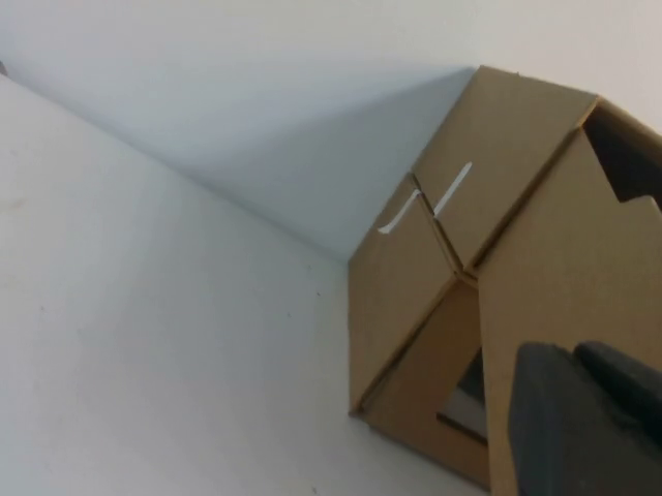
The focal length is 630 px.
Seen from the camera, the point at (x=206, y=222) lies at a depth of 26 inches.
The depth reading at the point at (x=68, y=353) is 15 inches.
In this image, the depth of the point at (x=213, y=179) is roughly 30 inches.
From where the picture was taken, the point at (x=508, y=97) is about 22 inches away.
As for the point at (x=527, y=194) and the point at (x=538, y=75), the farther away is the point at (x=538, y=75).
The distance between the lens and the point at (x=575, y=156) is 15 inches.
